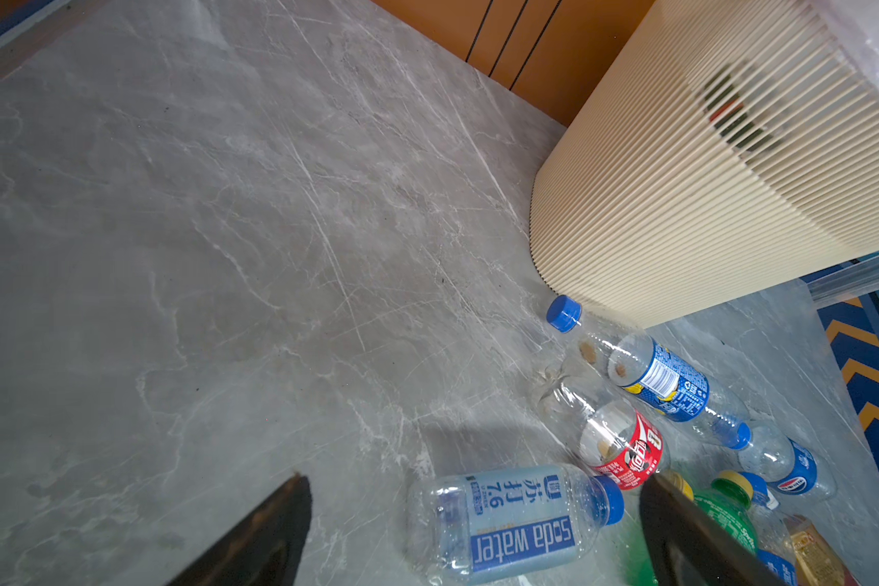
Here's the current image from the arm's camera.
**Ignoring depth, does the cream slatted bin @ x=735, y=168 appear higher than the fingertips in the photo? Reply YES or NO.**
YES.

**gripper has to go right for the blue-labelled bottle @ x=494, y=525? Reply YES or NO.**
YES

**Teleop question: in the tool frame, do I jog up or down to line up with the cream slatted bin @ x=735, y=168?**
To aim directly at the cream slatted bin @ x=735, y=168, the end effector must shift, in its own frame, up.

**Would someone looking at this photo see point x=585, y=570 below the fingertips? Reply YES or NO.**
YES.

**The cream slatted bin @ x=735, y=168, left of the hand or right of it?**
I'd say right.

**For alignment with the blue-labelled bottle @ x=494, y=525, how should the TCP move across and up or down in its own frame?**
Move the gripper 1.2 cm to the right and 11.4 cm down.

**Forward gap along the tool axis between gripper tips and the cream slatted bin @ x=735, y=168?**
Something like 16.4 cm.

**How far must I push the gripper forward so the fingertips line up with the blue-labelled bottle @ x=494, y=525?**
6.4 cm or so.

